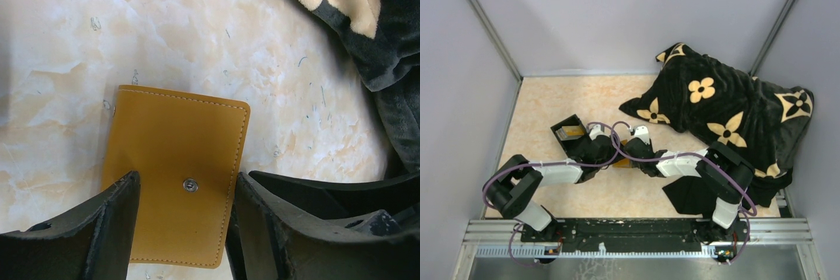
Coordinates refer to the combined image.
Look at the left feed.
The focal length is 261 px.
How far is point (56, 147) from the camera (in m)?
0.143
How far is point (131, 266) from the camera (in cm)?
17.3
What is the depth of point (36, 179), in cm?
13.8
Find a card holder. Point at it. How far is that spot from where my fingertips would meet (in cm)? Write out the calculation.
Where the fingertips would meet: pixel (186, 178), depth ≈ 14.9 cm
Card holder: pixel (176, 151), depth ≈ 15.0 cm
Forward = object depth - fingertip depth = 15.0 - 14.9 = 0.1 cm
Right of the fingertips ≈ -0.5 cm
Down from the fingertips ≈ -1.5 cm
Distance = √(forward² + right² + down²) = √(0.1² + (-0.5)² + (-1.5)²) = 1.6 cm
